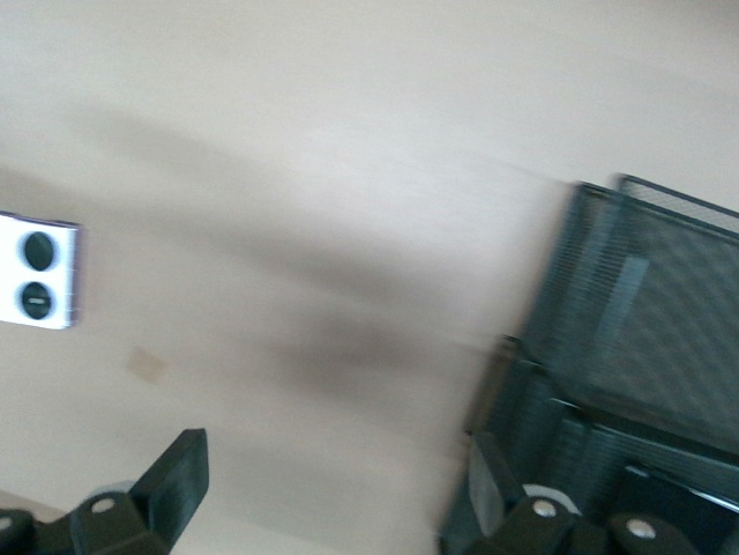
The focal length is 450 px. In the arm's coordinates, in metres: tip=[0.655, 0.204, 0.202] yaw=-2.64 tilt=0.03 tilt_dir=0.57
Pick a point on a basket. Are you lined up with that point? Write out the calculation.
Basket: at (646, 335)
Spot straight below the gripper: (363, 322)
Gap right in the picture ≈ 0.233 m
Gap up in the picture ≈ -0.014 m
Picture right, in the arm's axes = (cos(yaw), sin(yaw)) = (cos(-2.64), sin(-2.64)) = (-0.877, -0.481)
Picture up, in the arm's axes = (-sin(yaw), cos(yaw)) = (0.481, -0.877)
Move = gap right × picture right + gap up × picture up = 0.233 × (-0.877, -0.481) + (-0.014) × (0.481, -0.877) = (-0.211, -0.100) m
Goal = tip + move = (0.655, 0.204) + (-0.211, -0.100) = (0.444, 0.104) m
Length of the move = √((-0.211)² + (-0.100)²) = 0.233 m
Lined up (within 0.02 m)? 0.233 ≥ 0.02, so no
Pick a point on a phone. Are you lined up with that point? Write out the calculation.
Phone: at (674, 504)
Spot straight below the gripper: (363, 322)
Gap right in the picture ≈ 0.173 m
Gap up in the picture ≈ -0.072 m
Picture right, in the arm's axes = (cos(yaw), sin(yaw)) = (cos(-2.64), sin(-2.64)) = (-0.877, -0.481)
Picture up, in the arm's axes = (-sin(yaw), cos(yaw)) = (0.481, -0.877)
Move = gap right × picture right + gap up × picture up = 0.173 × (-0.877, -0.481) + (-0.072) × (0.481, -0.877) = (-0.186, -0.020) m
Goal = tip + move = (0.655, 0.204) + (-0.186, -0.020) = (0.469, 0.184) m
Length of the move = √((-0.186)² + (-0.020)²) = 0.187 m
Lined up (within 0.02 m)? 0.187 ≥ 0.02, so no
